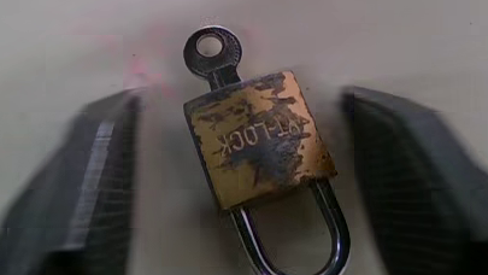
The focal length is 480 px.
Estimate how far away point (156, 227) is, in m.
0.095
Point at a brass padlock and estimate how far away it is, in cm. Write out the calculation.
Pixel: (260, 146)
Opposite edges: (208, 183), (318, 134)
Apparent size = sqrt((318 - 208)^2 + (183 - 134)^2) = 120 px
Real size: about 2.3 cm
Depth = focal length * real size / apparent size = 480 * 2.3 / 120 = 9.2 cm
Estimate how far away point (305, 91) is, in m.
0.105
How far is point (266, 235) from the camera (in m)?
0.094
